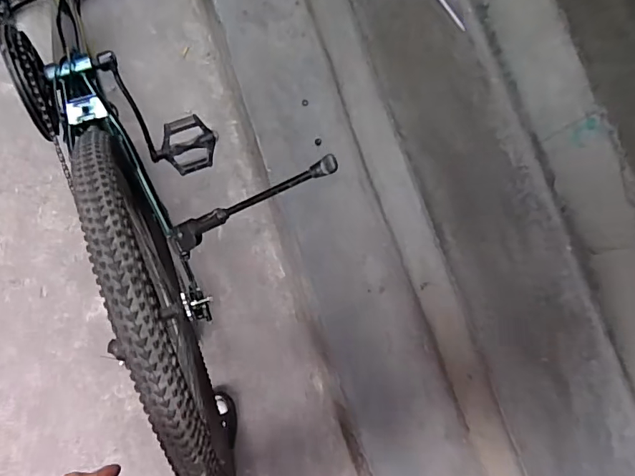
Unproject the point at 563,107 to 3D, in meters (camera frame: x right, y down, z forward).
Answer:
(0.515, -0.274, 1.139)

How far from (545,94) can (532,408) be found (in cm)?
70.4

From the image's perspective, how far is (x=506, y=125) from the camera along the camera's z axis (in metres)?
1.248

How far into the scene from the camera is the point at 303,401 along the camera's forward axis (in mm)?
1260

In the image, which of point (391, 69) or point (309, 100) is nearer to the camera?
point (391, 69)

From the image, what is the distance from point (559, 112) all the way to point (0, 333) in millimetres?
1472

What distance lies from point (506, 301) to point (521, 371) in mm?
163

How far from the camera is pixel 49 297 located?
1165 millimetres

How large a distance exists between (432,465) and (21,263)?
1253 mm

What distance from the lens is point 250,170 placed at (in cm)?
134.8

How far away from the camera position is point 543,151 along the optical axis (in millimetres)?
1224

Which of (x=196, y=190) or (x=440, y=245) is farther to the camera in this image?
(x=196, y=190)

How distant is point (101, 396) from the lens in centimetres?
113.7

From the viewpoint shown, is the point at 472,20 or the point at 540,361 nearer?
the point at 540,361

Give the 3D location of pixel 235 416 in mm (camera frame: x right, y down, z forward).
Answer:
(-227, 489, 1208)

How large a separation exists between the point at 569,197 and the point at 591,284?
211mm

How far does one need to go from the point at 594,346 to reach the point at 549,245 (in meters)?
0.258

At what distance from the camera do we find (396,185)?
1214 mm

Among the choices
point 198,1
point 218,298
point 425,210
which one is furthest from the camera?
point 198,1

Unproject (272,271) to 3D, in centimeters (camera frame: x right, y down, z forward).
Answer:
(-13.6, 9.9, 130.3)

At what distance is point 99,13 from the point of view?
1.305 metres

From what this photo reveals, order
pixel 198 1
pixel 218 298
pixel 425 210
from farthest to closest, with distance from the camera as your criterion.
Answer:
pixel 198 1 > pixel 218 298 > pixel 425 210

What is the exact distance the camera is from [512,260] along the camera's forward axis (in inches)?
46.69
